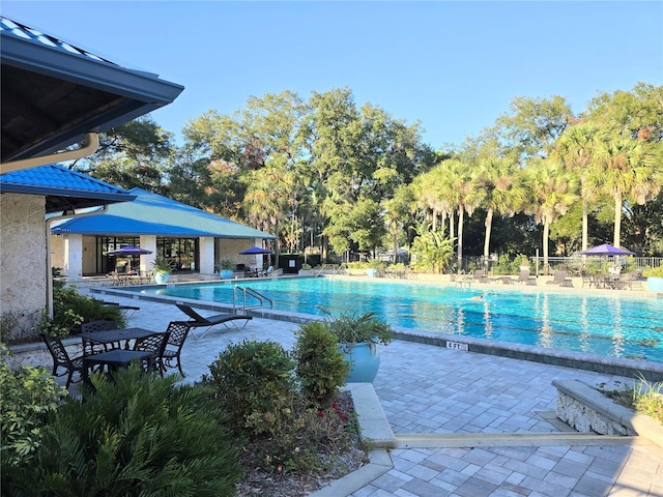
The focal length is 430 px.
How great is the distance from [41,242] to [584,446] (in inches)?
326

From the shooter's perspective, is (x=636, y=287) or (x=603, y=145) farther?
(x=603, y=145)

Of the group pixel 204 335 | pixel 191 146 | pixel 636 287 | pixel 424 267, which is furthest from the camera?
pixel 191 146

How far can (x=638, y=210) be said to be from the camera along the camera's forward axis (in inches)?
1328

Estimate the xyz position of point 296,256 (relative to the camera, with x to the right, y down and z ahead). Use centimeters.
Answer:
(-290, 65, 3578)

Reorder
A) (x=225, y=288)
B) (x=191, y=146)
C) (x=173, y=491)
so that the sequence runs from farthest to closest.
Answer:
(x=191, y=146)
(x=225, y=288)
(x=173, y=491)

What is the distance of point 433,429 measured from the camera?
4.58m

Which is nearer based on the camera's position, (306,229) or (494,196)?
(494,196)

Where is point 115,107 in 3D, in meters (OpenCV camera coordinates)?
(-1.21, -0.79, 2.40)

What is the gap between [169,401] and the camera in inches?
113

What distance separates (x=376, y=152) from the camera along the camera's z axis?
128ft

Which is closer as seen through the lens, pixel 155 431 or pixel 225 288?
pixel 155 431

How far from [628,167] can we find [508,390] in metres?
23.0

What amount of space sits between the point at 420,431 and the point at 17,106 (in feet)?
14.7

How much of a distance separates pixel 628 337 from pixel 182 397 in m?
11.7

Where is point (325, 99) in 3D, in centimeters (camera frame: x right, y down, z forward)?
(-51, -1323, 3809)

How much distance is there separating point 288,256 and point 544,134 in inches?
1039

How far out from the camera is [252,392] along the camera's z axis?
3.62 metres

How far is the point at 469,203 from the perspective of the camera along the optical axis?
92.8 feet

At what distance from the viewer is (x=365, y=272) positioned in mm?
30016

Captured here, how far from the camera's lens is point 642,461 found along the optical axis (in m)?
3.52

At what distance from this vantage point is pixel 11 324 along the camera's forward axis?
273 inches

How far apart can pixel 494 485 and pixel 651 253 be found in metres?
35.5
